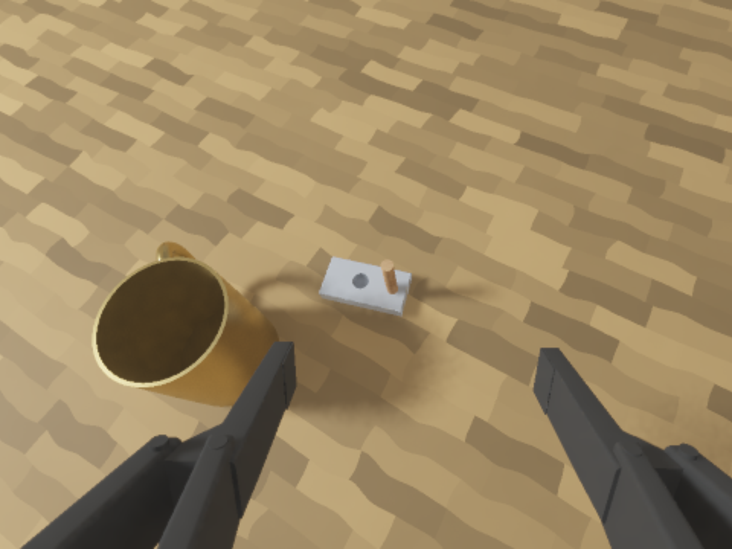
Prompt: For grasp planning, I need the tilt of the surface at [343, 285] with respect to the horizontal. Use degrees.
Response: 1°.

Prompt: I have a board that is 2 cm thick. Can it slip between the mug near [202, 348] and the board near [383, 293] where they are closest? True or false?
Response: True.

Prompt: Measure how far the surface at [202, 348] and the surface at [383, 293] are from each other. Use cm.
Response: 15 cm.

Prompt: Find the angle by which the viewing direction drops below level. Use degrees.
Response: 64°.

